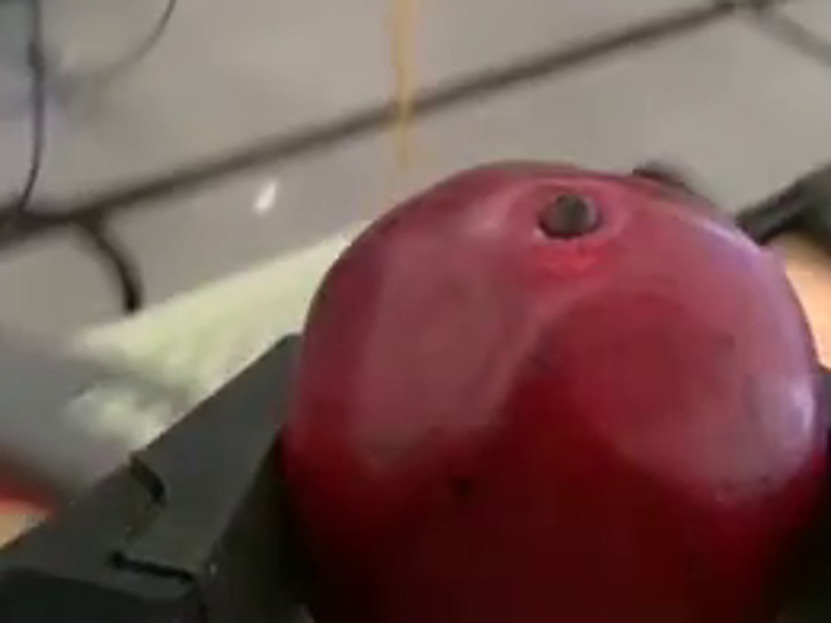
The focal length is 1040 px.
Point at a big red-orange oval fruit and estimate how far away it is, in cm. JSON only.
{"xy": [551, 448], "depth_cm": 7.3}
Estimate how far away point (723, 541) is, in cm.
7.4
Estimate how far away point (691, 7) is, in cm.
277.0
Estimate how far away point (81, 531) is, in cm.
6.6
